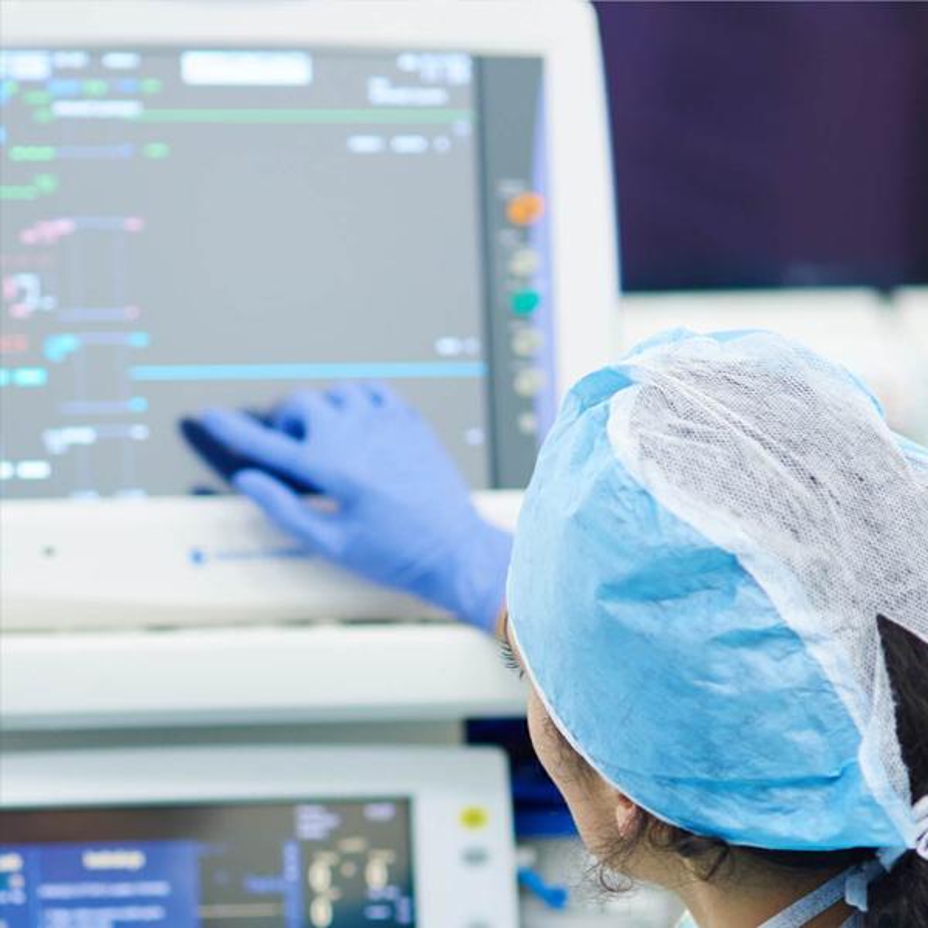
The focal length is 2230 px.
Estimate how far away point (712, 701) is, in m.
1.000
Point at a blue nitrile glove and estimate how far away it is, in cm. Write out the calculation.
Pixel: (373, 495)
Opposite edges: (209, 412), (503, 588)
Span in pixels = sqrt((503 - 209)^2 + (588 - 412)^2) = 343 px
Real span ≈ 20.0 cm
Distance = focal length * real span / span in pixels = 2230 * 20.0 / 343 = 130.0 cm
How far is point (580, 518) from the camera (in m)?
1.025
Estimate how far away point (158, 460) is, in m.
1.318
